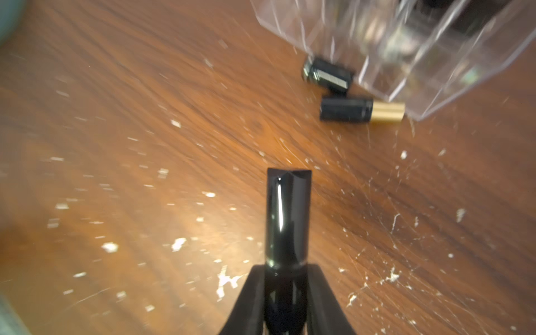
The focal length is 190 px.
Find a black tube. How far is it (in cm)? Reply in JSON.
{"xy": [287, 308], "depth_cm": 7.8}
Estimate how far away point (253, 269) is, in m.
0.089
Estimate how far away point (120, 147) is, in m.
0.214
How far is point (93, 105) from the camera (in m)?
0.227
